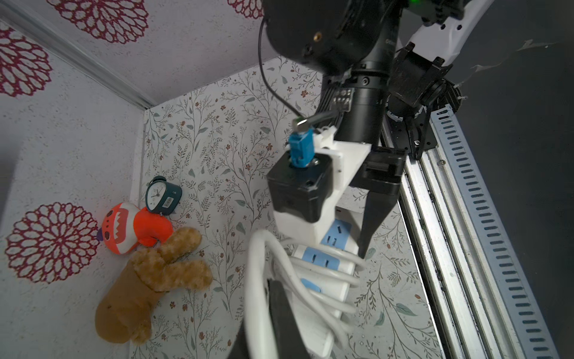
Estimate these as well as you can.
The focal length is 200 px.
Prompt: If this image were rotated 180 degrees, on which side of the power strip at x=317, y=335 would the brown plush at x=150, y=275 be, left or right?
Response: Right.

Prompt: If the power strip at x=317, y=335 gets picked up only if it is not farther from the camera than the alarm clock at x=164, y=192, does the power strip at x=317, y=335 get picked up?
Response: Yes.

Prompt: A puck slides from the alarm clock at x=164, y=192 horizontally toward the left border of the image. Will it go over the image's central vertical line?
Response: No.

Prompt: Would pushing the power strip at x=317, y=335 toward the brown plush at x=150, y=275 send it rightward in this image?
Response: No.

